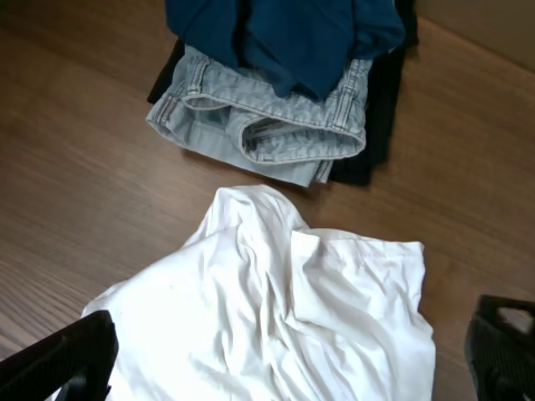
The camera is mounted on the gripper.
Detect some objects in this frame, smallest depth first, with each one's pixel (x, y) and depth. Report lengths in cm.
- dark blue shirt: [304, 47]; 35.3 cm
- white cloth: [259, 303]; 36.0 cm
- light blue denim jeans: [210, 108]; 37.5 cm
- black folded garment: [385, 77]; 44.4 cm

